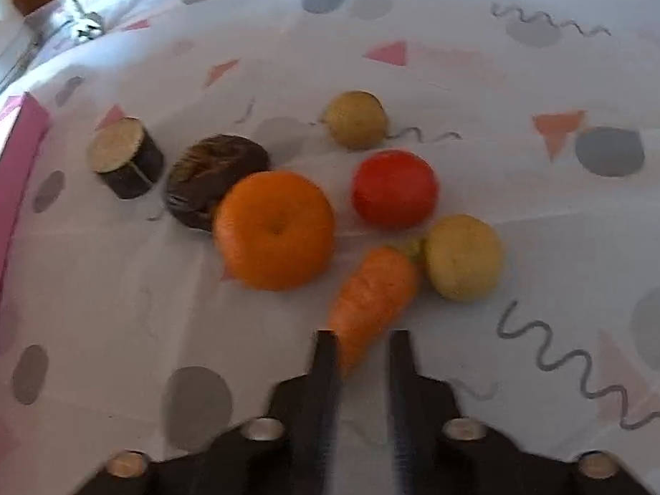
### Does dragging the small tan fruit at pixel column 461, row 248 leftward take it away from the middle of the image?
no

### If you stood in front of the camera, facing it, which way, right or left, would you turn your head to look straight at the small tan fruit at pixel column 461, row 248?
left

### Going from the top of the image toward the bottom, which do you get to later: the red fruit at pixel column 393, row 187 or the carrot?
the carrot

